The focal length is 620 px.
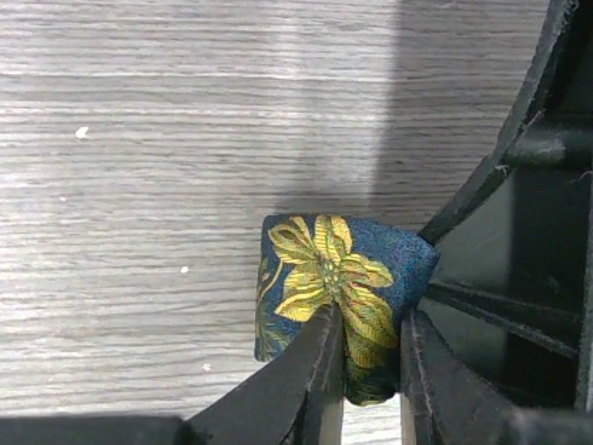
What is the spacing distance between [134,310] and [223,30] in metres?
0.081

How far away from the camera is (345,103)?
177 millimetres

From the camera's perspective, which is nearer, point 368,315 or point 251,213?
point 368,315

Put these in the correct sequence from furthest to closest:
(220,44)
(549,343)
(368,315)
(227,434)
(220,44) > (368,315) > (549,343) > (227,434)

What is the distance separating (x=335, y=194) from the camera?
0.181 m

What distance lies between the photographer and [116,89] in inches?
6.78

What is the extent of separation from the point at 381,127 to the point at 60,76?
86 mm

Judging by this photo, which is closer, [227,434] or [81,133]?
[227,434]

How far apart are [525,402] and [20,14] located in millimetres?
156

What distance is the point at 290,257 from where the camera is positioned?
5.73 inches

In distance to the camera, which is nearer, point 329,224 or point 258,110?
point 329,224

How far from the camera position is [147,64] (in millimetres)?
172

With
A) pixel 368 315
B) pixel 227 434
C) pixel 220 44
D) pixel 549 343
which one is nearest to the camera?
pixel 227 434

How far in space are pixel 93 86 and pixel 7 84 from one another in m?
0.021

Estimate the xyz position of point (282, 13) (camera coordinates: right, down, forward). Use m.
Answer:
(-0.003, -0.057, 0.173)

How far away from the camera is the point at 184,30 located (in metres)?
0.171

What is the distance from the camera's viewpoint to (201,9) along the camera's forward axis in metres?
0.171

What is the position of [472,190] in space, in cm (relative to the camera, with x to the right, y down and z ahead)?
(3.7, -0.7, 12.7)

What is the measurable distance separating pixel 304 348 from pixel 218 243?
0.072 meters

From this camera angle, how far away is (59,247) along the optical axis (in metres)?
0.177

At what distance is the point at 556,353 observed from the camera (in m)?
0.124

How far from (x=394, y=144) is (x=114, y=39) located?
80mm

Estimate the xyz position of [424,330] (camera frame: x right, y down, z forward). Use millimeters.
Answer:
(27, 22, 125)
